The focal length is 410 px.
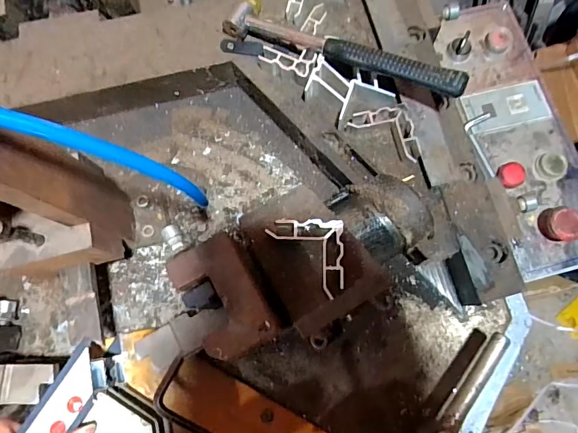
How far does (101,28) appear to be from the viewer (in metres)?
0.441

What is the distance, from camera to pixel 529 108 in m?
0.491

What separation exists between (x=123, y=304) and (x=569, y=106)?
1.337 metres

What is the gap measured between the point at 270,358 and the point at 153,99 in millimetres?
300

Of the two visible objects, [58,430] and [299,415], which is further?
[299,415]

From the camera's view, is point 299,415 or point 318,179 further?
point 318,179

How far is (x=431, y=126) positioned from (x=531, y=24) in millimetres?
1015

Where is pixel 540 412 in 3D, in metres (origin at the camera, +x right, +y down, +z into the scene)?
(0.780, 0.610, 1.224)

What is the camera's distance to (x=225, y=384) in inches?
15.28

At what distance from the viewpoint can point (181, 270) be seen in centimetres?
29.2

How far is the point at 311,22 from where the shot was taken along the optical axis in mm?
424

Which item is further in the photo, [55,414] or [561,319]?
[561,319]

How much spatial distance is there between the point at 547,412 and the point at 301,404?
123.3 centimetres

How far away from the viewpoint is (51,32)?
447mm

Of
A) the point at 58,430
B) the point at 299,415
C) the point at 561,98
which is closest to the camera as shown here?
the point at 58,430

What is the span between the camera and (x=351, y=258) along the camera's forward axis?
1.041ft

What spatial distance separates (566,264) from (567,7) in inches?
52.60

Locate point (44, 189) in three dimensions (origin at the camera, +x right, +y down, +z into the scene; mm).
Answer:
(-156, -17, 276)

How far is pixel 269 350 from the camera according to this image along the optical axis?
0.397 metres

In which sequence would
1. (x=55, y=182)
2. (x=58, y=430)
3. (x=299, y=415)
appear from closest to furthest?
(x=55, y=182), (x=58, y=430), (x=299, y=415)

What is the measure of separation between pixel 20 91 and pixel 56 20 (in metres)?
0.089

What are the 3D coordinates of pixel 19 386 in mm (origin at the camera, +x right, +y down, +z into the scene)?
(-217, 137, 350)

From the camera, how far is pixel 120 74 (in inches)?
16.67
